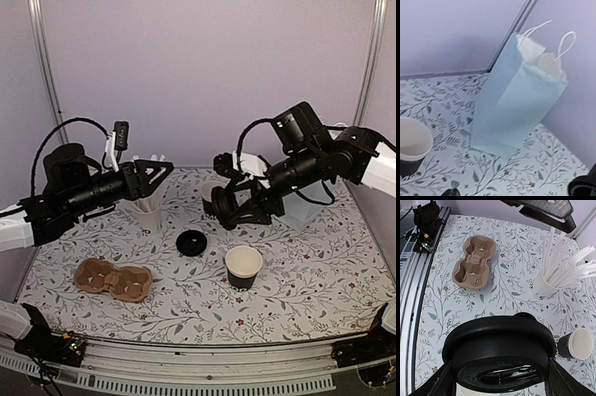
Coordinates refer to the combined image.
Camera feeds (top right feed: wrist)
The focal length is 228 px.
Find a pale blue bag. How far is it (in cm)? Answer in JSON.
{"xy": [518, 96], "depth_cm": 47.9}
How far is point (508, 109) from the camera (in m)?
0.495
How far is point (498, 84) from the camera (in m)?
0.530
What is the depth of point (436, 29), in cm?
61.9
